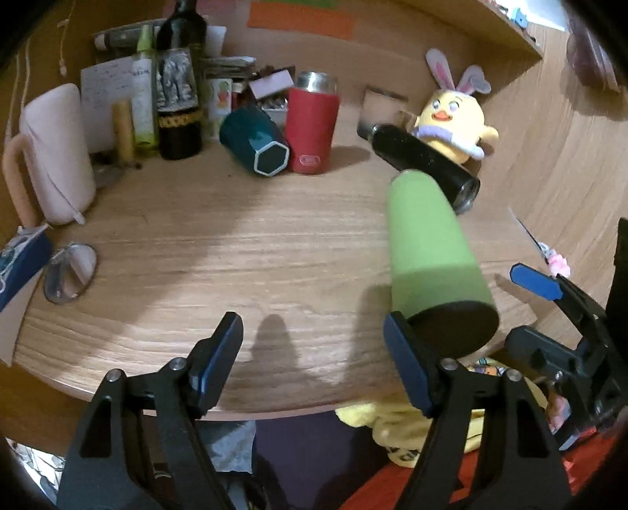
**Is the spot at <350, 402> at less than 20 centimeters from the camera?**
yes

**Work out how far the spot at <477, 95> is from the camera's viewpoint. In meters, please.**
0.390 meters

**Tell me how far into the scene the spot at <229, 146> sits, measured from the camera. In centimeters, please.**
26.6 centimeters

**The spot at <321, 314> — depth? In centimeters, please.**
15.8 centimeters

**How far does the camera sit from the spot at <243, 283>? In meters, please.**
0.166 meters

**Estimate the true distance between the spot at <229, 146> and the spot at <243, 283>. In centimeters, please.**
19.2 centimeters

